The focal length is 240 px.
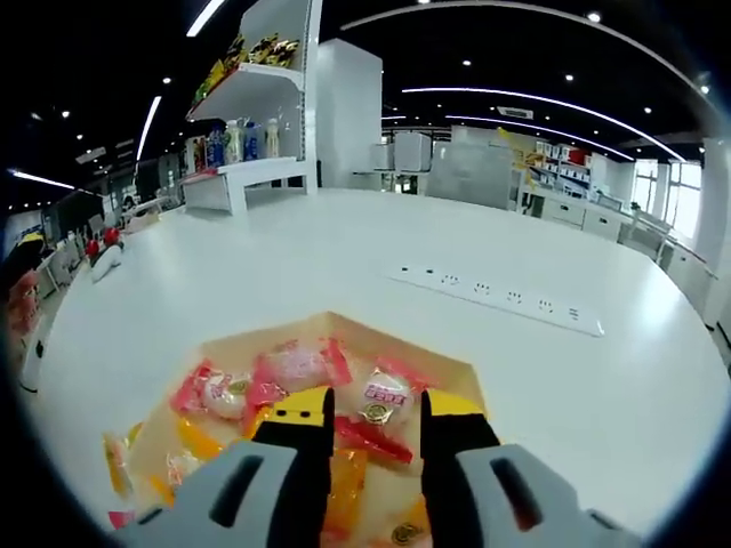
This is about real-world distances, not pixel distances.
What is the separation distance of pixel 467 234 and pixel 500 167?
841 millimetres

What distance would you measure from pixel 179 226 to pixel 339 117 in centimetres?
235.0

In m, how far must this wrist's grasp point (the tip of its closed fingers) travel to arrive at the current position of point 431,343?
0.079

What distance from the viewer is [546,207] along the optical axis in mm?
1562

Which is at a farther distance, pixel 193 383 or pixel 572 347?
pixel 572 347

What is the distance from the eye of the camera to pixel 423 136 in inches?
78.46

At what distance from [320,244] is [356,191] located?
629 millimetres

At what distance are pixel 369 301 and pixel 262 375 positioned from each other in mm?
146

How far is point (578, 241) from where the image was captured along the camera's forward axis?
1.575ft

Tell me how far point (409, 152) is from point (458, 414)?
2.370m

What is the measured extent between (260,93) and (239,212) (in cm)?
54.6

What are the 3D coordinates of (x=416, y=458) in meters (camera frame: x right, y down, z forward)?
(0.022, 0.098, 0.101)

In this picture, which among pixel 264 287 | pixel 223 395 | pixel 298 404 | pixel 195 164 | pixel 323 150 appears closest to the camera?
pixel 298 404

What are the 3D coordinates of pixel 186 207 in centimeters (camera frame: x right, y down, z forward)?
(-106.6, -38.5, 101.1)

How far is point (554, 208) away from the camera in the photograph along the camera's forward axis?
1.520 metres

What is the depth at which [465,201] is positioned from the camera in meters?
1.155

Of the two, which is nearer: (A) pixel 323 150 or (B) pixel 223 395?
(B) pixel 223 395

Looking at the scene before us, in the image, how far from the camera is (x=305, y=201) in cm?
79.8

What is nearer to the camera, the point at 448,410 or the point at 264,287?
the point at 448,410

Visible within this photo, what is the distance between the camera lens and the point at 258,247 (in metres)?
0.412

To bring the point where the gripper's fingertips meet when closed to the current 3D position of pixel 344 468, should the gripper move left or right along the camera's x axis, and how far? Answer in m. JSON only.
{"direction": "left", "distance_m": 0.027}

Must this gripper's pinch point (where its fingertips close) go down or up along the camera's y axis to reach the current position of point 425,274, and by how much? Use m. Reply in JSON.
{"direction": "up", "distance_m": 0.056}

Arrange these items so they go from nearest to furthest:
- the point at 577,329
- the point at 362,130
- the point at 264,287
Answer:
the point at 577,329 → the point at 264,287 → the point at 362,130

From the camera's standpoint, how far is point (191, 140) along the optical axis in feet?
14.479

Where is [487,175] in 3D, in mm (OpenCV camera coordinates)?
(567, -510, 1061)

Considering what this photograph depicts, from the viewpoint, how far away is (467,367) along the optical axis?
0.129m

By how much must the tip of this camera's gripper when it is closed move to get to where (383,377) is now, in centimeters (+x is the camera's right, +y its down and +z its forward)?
(-0.7, 0.5, 0.6)
